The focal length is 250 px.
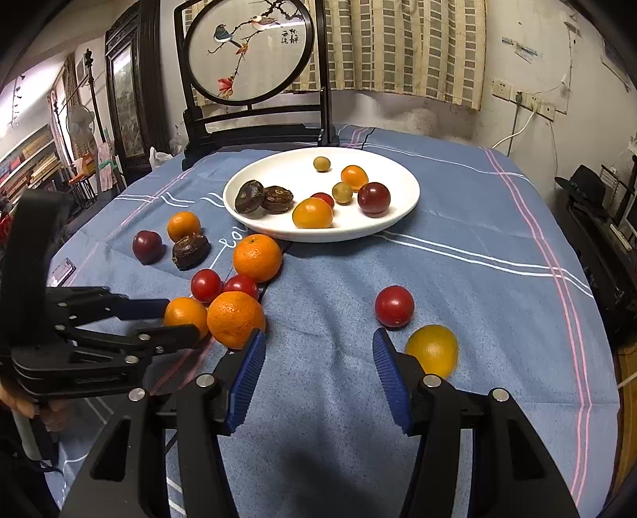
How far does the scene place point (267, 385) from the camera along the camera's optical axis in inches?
6.08

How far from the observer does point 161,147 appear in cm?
122.6

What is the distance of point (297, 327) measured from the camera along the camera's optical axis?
0.186m

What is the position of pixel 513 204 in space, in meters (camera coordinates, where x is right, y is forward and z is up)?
(0.319, 0.299, 0.110)

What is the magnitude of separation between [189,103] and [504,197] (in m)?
0.700

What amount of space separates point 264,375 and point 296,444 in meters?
0.055

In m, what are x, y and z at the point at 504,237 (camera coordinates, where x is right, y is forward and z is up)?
(0.238, 0.249, 0.044)

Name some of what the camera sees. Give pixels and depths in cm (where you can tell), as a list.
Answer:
- yellow-orange fruit (432,351): 13.4 cm
- red tomato (393,306): 17.0 cm
- round bird painting (251,51)
- white plate (286,171): 37.6 cm
- bigger orange (235,318): 15.4 cm

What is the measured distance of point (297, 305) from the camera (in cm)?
20.1

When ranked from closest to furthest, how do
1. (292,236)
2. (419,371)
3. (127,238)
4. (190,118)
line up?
(419,371) → (292,236) → (127,238) → (190,118)

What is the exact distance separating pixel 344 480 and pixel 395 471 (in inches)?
1.22

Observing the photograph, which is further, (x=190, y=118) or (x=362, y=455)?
(x=190, y=118)

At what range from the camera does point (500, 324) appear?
16.9cm

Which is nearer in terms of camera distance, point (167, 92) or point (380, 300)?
point (380, 300)

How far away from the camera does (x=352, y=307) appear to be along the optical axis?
19.8cm

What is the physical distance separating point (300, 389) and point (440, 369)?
9.1 centimetres

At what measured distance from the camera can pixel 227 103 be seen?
0.417 m

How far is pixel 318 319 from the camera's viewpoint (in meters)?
0.190
